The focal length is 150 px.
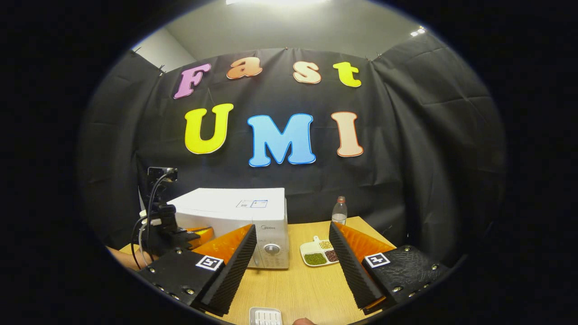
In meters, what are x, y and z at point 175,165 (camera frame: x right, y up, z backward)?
(-0.687, -0.001, -0.663)

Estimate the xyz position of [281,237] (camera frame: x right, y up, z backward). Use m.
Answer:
(-0.023, -0.197, -0.313)

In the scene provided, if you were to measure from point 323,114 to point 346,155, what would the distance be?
286mm

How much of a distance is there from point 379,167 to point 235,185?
0.812 metres

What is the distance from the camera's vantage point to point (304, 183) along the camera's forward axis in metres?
0.725

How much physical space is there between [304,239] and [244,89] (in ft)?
3.045

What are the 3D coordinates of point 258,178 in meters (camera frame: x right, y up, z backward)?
(-0.160, -0.075, -0.710)

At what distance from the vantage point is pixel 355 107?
75.6 cm

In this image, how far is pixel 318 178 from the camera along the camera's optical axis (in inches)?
28.74

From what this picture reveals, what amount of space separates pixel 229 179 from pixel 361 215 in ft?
2.515

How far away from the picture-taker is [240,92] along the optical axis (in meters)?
0.705

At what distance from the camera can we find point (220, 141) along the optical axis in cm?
69.0

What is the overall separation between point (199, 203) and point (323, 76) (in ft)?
3.294

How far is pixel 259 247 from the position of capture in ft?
1.023

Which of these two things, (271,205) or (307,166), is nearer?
(271,205)

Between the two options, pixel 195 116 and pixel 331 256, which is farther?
pixel 195 116

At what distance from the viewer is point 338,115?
2.458 feet

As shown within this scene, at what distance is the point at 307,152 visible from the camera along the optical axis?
2.399 ft

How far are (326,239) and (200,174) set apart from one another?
0.721 meters

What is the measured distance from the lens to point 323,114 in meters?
0.743

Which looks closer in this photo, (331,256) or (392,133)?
(331,256)
